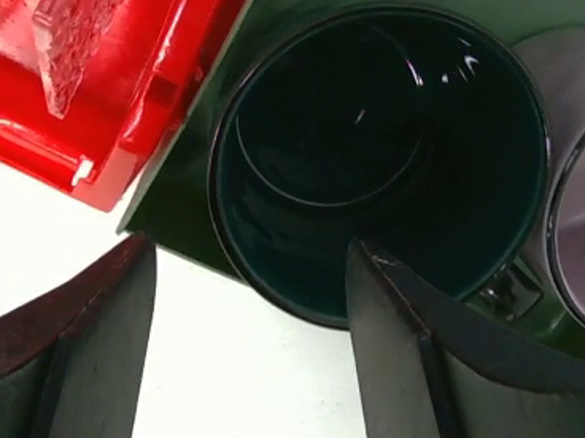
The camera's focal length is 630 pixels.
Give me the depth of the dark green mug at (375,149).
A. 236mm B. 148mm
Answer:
A
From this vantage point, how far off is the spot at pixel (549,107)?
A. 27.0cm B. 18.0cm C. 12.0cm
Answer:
B
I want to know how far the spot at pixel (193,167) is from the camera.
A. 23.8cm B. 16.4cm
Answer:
A
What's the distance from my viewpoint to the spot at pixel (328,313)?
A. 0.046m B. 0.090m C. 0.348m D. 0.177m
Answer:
D
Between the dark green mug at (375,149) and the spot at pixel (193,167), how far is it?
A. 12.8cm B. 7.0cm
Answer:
B
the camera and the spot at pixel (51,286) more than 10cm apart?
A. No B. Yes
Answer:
B
